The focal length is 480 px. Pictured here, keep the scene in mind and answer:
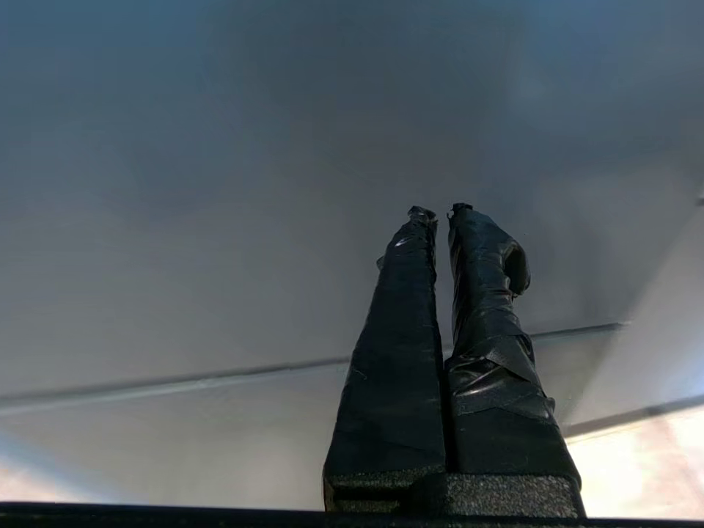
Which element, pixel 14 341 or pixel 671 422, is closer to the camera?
pixel 14 341

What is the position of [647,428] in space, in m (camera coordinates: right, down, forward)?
(0.695, 0.388, 1.066)

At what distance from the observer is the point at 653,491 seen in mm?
992

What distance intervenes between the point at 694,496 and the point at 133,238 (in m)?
1.221

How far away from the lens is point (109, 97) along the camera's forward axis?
8.40 inches

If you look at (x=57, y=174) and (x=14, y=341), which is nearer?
(x=57, y=174)

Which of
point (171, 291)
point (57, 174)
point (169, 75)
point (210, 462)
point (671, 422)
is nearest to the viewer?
point (169, 75)

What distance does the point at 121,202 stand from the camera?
0.841 feet

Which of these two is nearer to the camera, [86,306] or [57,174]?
[57,174]

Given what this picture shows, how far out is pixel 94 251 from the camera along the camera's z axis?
11.08 inches

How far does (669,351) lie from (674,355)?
0.025 m

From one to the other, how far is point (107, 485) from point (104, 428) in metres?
0.167

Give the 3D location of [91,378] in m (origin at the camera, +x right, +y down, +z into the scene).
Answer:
(-0.203, 0.090, 0.388)

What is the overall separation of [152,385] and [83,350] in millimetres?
67

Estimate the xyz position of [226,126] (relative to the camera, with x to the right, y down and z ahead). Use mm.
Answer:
(-57, -63, 225)

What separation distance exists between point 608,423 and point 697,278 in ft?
2.030

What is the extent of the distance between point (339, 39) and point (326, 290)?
166 millimetres

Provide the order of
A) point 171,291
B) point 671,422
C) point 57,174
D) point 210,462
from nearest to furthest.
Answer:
1. point 57,174
2. point 171,291
3. point 210,462
4. point 671,422

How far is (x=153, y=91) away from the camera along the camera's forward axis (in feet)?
0.691

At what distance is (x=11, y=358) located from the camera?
35.9cm

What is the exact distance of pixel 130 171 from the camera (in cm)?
24.2

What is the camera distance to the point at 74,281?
29.9 cm

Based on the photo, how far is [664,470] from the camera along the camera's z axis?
1.011m
